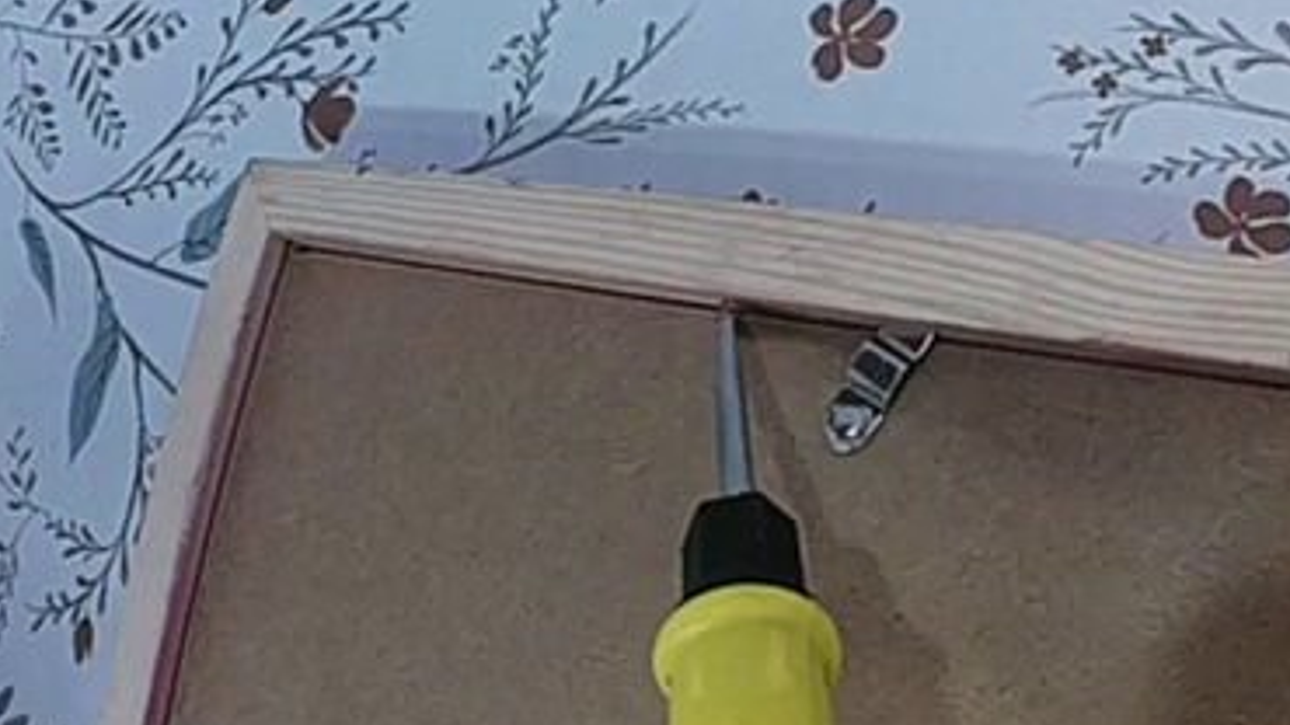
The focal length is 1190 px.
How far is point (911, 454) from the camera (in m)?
0.162
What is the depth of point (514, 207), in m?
0.199
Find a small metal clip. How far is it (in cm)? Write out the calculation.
Pixel: (890, 357)
Opposite edges: (830, 448), (901, 336)
Apparent span = sqrt((901 - 830)**2 + (448 - 336)**2) = 133 px
Physical span ~ 1.9 cm
Distance from the camera = focal length * physical span / apparent span = 1190 * 1.9 / 133 = 17.0 cm
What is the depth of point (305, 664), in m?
0.191
